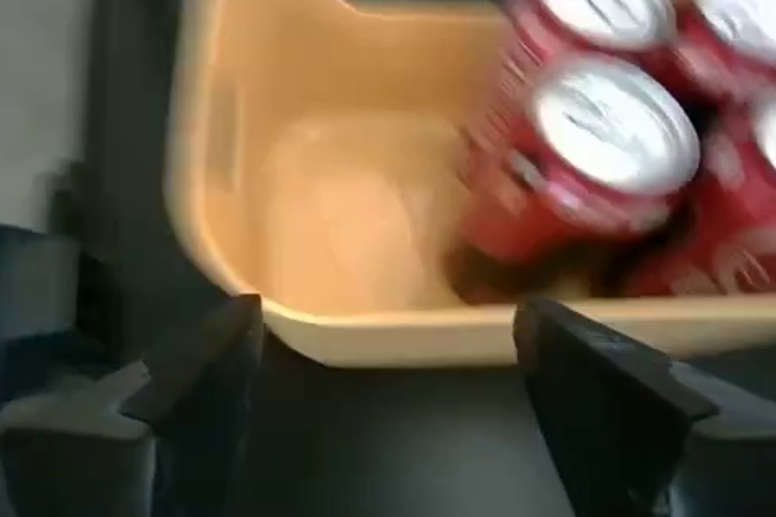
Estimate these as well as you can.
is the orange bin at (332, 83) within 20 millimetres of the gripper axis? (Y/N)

N

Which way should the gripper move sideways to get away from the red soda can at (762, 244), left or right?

left

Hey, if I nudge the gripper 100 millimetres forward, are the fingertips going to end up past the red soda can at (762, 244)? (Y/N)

Y

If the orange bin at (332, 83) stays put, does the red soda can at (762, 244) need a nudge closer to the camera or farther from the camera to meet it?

farther

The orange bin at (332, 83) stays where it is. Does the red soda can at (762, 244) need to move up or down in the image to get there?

up

